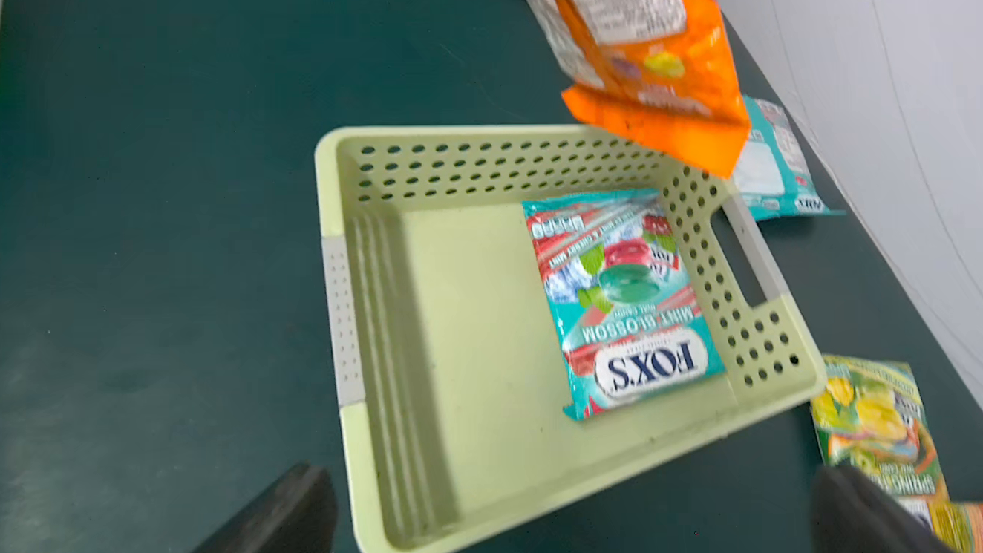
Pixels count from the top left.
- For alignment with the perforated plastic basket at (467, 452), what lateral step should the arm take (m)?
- About 0.062 m left, I think.
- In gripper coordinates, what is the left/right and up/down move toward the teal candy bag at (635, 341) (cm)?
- The sideways and vertical offset from the gripper's axis to the teal candy bag at (635, 341) is 5.2 cm right and 16.3 cm down.
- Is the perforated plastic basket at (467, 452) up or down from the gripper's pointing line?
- In gripper coordinates, the vertical direction toward the perforated plastic basket at (467, 452) is down.
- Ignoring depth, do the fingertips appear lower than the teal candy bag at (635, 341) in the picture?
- Yes.
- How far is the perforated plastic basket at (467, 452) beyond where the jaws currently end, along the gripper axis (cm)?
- I'd say 15.3 cm.
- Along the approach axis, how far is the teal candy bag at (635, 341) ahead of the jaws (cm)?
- Close to 23.7 cm.
